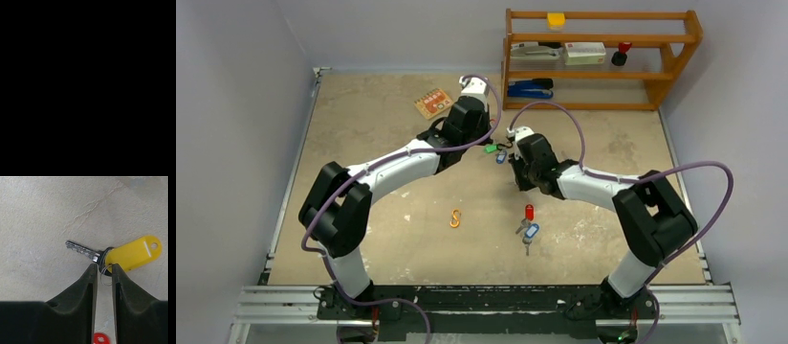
What direction, left or right, puts the gripper in line with the yellow-tagged key @ (134, 253)? Answer: right
Estimate how far from the lens the yellow-tagged key @ (134, 253) is. Use inches. Number only. Answer: 6.4
